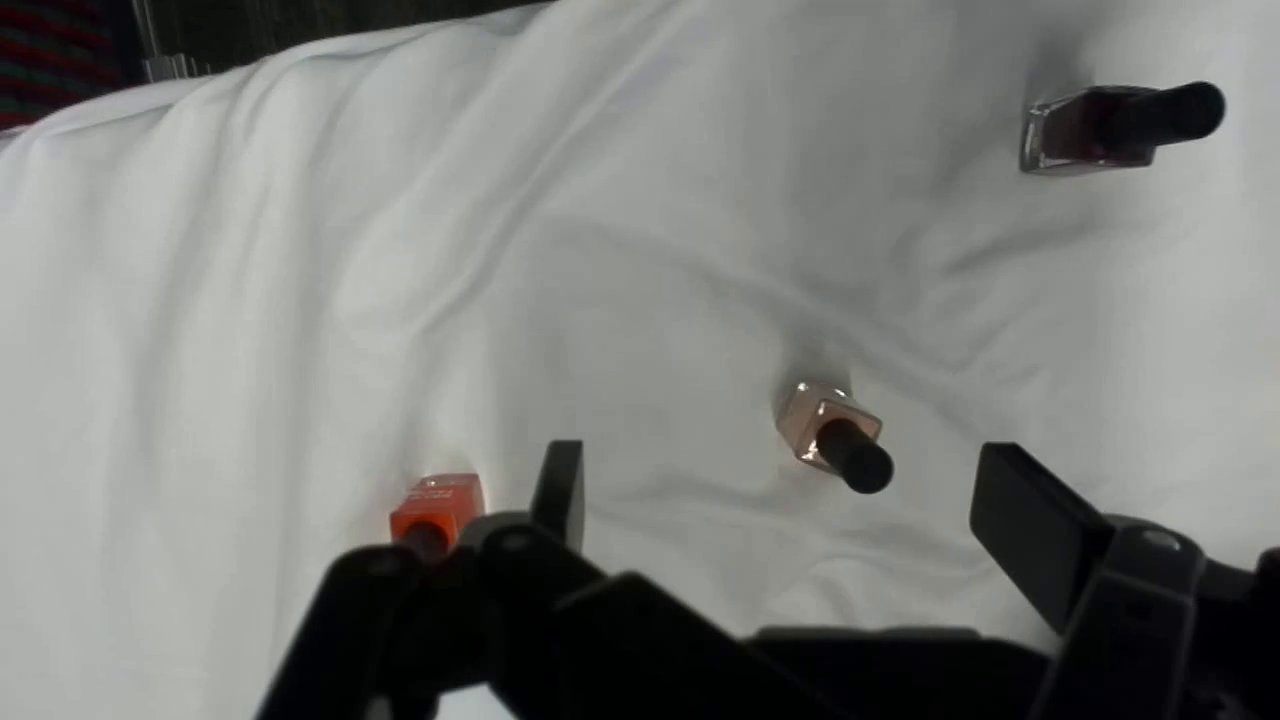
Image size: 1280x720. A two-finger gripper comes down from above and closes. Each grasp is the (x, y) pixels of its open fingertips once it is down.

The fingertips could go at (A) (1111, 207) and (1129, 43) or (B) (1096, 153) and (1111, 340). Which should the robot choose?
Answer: A

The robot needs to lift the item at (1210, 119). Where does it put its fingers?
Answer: [[1095, 219], [1161, 20]]

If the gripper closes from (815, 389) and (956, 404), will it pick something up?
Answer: No

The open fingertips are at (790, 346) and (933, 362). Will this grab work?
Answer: No

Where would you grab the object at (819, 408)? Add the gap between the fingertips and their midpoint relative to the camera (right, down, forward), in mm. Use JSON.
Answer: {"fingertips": [[799, 480], [882, 405]], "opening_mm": 41, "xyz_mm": [74, 30, 275]}

